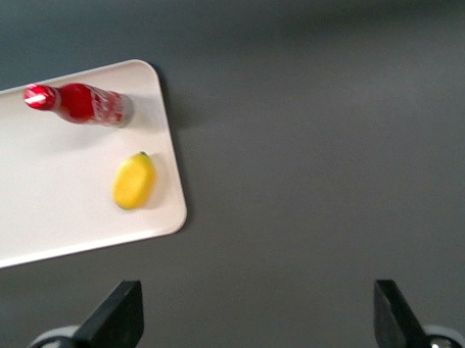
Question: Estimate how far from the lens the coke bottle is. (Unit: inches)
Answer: 18.0 in

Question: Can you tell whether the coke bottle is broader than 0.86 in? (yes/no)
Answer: yes

